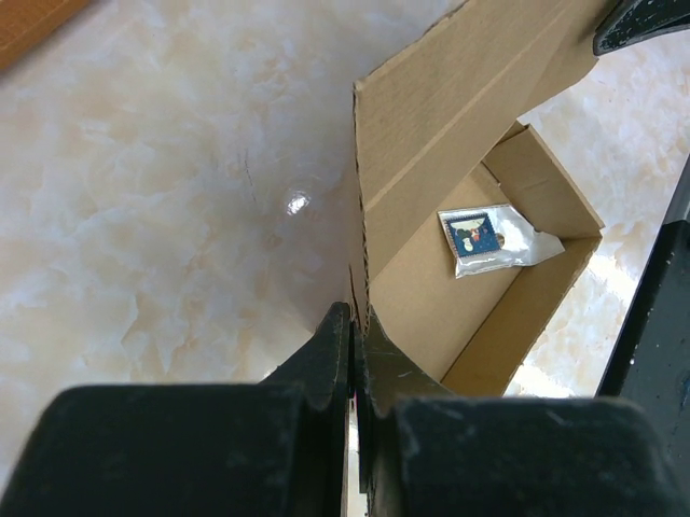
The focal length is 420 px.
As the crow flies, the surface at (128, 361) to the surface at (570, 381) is 30.8 cm.
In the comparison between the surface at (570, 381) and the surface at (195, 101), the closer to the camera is the surface at (195, 101).
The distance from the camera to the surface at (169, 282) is 23.5 cm.
